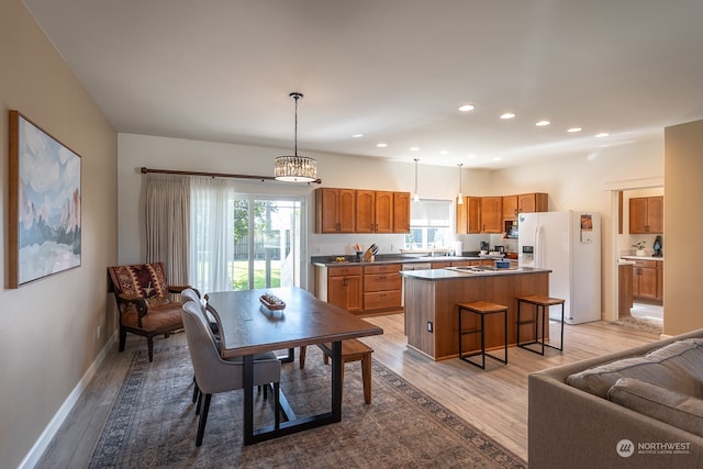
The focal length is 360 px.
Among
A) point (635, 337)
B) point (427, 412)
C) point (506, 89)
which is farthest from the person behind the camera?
point (635, 337)

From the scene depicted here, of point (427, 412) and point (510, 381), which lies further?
point (510, 381)

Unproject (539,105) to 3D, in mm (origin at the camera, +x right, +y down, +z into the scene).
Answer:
(1930, -1317, 3668)

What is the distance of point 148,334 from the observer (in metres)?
3.78

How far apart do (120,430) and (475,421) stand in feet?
8.33

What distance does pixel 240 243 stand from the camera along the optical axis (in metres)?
5.49

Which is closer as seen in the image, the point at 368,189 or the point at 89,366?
the point at 89,366

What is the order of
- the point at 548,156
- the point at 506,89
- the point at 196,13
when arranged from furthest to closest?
the point at 548,156
the point at 506,89
the point at 196,13

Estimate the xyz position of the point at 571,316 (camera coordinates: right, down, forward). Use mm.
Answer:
(3353, 1254, 5449)

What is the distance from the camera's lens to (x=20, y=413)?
2.00m

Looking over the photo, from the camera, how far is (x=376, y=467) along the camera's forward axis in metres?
2.12

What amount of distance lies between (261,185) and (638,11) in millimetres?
4712

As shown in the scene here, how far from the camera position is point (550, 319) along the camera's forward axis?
5.71 metres

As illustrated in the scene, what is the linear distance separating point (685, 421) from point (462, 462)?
4.26 feet

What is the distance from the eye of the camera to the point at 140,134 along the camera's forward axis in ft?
16.0

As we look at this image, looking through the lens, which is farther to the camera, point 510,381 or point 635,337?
point 635,337

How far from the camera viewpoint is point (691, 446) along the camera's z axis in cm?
111

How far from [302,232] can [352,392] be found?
335 cm

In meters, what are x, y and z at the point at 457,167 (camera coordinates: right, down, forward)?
(2.18, -1.38, 7.37)

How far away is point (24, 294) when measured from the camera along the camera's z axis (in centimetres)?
207

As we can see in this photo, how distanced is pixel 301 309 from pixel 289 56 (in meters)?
1.98

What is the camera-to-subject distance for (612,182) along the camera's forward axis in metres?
5.53

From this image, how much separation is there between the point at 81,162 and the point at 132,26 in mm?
1459
